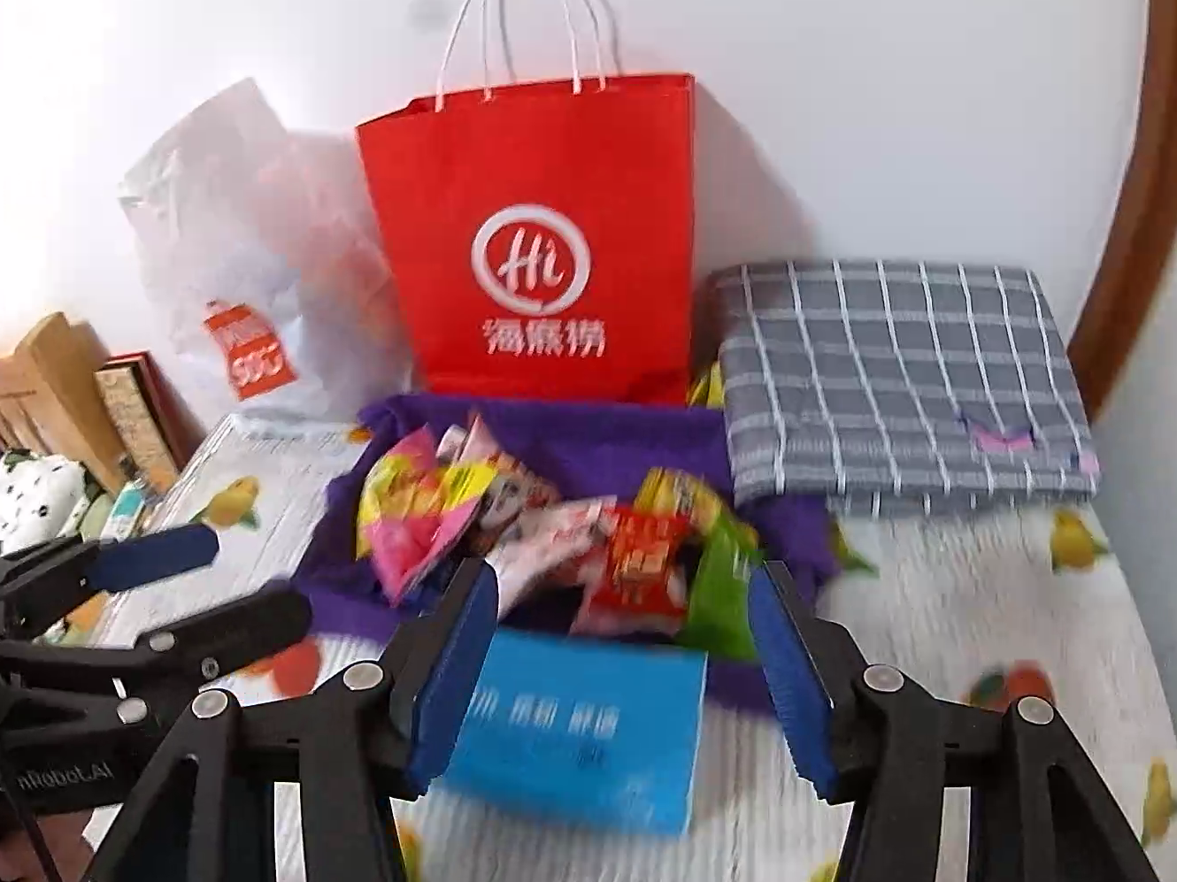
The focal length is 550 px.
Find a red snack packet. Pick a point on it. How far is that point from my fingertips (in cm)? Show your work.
Where the fingertips would meet: pixel (628, 581), depth ~ 12.9 cm
Red snack packet: pixel (639, 594), depth ~ 29.7 cm
Forward = object depth - fingertip depth = 29.7 - 12.9 = 16.8 cm
Right of the fingertips ~ 0.8 cm
Down from the fingertips ~ 5.5 cm
Straight-line distance = sqrt(forward**2 + right**2 + down**2) = sqrt(16.8**2 + 0.8**2 + 5.5**2) = 17.7 cm
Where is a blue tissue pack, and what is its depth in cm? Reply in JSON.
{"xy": [575, 729], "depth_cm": 22.2}
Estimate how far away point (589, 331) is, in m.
0.399
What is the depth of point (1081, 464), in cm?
34.3
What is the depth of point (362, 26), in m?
0.328
